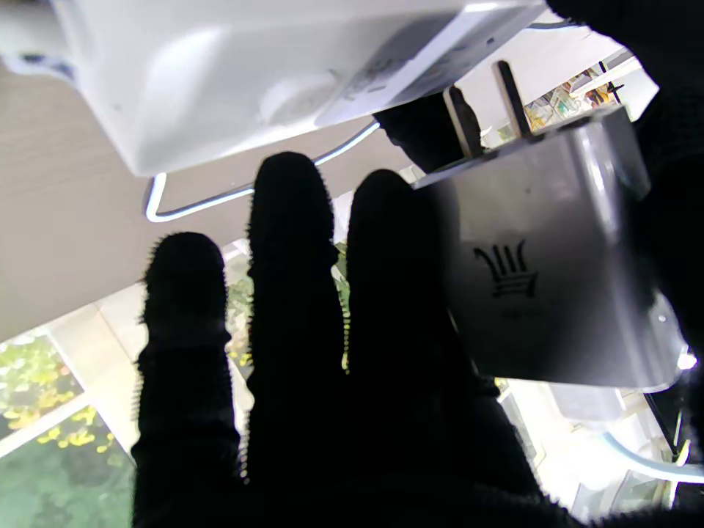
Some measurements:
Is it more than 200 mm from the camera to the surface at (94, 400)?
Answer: yes
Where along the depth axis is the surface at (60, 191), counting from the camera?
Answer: Approximately 139 mm.
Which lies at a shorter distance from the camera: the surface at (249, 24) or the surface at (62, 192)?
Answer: The surface at (249, 24), by the look of it.
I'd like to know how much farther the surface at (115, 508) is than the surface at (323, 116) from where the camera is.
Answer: That's about 295 mm.
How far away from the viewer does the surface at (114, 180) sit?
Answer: The surface at (114, 180) sits about 153 mm away.
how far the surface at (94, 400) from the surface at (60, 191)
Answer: About 342 mm apart.
